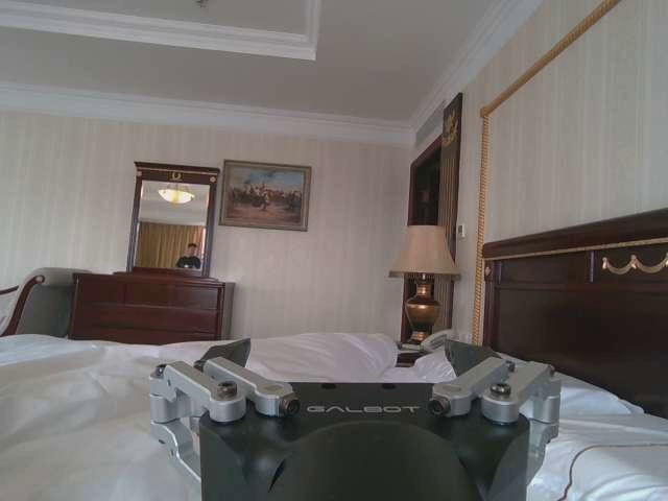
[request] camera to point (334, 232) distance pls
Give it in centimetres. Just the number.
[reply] 373.6
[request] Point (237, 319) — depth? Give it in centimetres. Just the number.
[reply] 360.6
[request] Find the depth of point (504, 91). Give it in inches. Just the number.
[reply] 81.3
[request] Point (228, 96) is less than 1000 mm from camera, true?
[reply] no
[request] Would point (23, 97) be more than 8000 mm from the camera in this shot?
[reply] no
